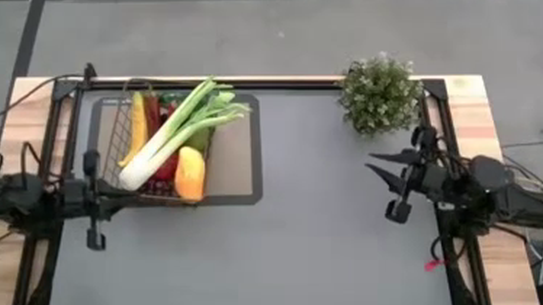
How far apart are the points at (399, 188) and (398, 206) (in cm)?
3.8
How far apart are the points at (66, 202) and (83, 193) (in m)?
0.063
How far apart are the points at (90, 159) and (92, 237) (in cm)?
14.8
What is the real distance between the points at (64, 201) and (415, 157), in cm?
65.9
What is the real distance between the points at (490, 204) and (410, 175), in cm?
14.2
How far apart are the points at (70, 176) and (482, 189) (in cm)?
72.1
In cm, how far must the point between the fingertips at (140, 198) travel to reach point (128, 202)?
2.4
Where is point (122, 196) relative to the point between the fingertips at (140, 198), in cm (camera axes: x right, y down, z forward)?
-3.1, -0.4, -1.2
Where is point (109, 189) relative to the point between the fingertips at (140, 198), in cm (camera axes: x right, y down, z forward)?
-5.5, -1.8, -1.6
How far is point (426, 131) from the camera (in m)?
0.855
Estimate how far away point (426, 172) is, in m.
0.807
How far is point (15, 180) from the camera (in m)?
0.793
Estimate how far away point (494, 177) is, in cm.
78.1
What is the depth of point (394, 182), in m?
0.867
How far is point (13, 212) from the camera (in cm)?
83.4
